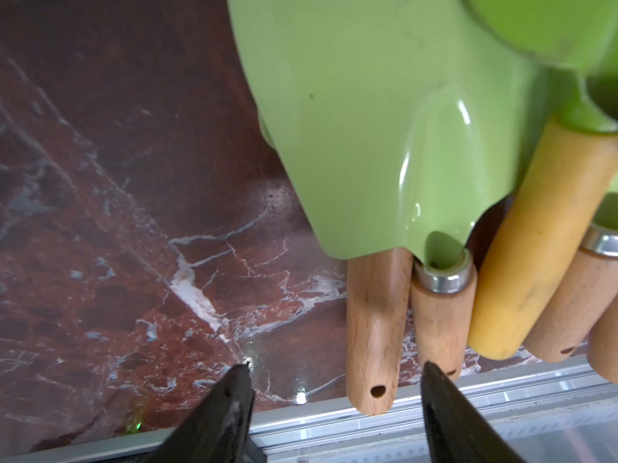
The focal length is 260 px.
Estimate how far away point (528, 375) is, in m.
0.19
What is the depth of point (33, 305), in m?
0.11
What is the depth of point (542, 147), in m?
0.07
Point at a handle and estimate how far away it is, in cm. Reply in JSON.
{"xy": [378, 274], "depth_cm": 7.9}
